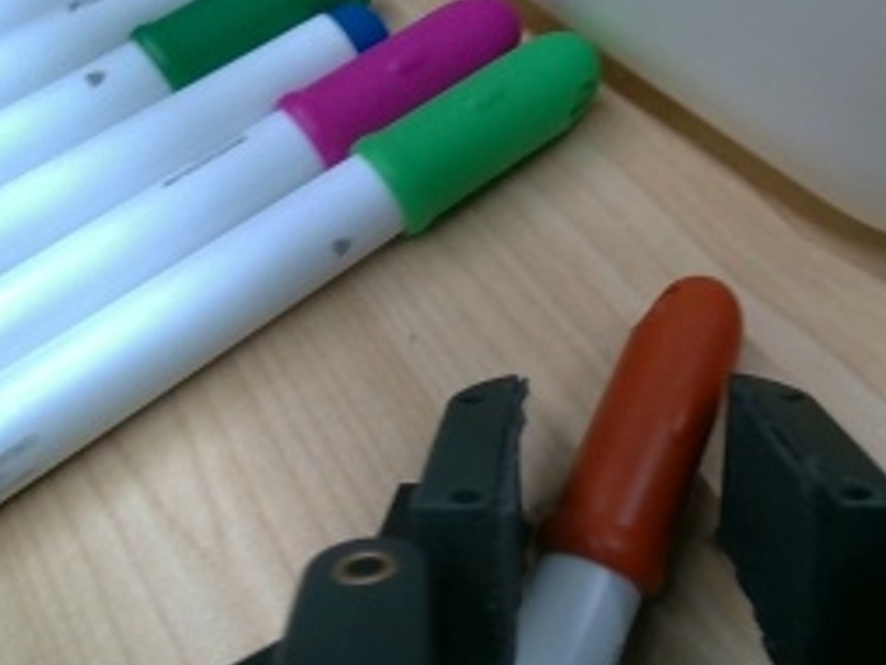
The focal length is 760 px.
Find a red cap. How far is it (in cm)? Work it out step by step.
Pixel: (607, 526)
Edge pixels: (603, 402), (702, 446)
Apparent span = √((702 - 603)² + (446 - 402)²) = 108 px
Physical span ≈ 1.3 cm
Depth = focal length × physical span / apparent span = 760 × 1.3 / 108 = 9.1 cm
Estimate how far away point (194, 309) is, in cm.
11.2
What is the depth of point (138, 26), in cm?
14.1
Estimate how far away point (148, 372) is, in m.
0.110
